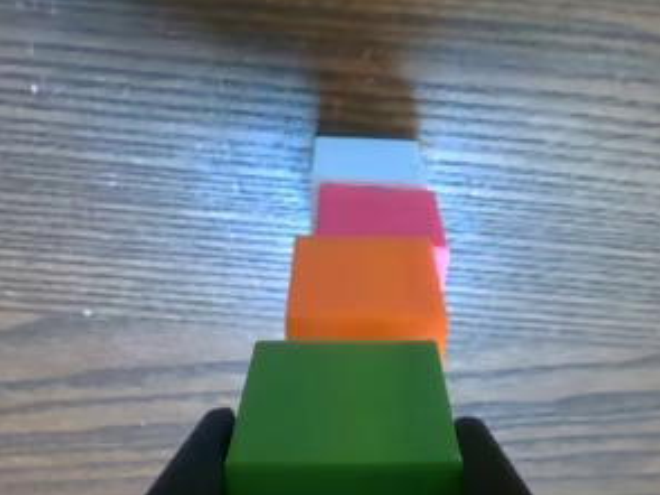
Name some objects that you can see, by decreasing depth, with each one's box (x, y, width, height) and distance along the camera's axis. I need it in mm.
- light blue block: [311, 137, 116, 80], 169 mm
- pink block: [315, 184, 135, 100], 144 mm
- orange block: [286, 235, 161, 119], 116 mm

